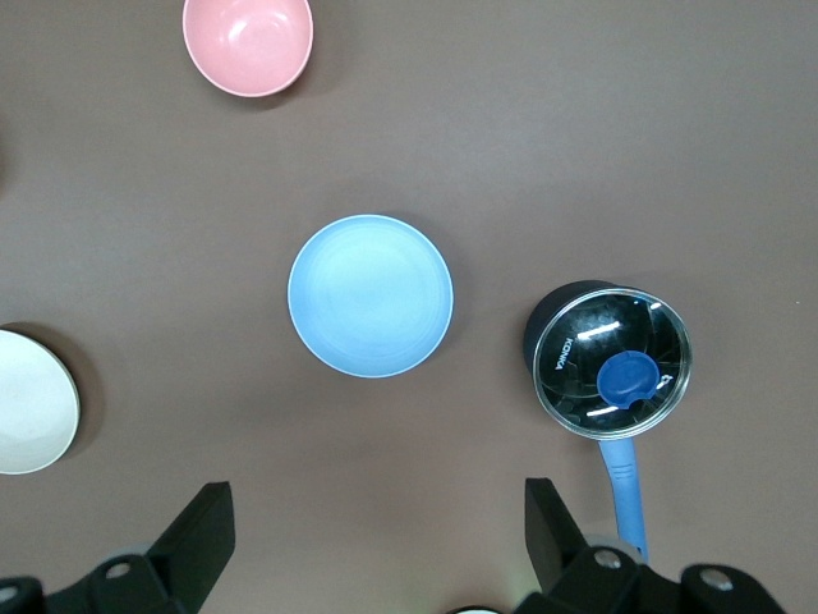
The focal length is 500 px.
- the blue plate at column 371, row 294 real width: 20 centimetres
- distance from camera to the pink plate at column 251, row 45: 54 centimetres
